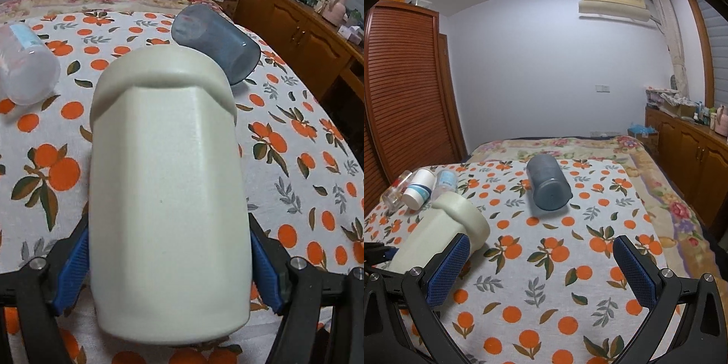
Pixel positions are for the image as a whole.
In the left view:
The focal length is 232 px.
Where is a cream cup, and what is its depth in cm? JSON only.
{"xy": [168, 206], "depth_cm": 8.0}
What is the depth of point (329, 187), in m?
0.21
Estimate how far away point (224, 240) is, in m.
0.08
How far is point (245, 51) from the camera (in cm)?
22.0
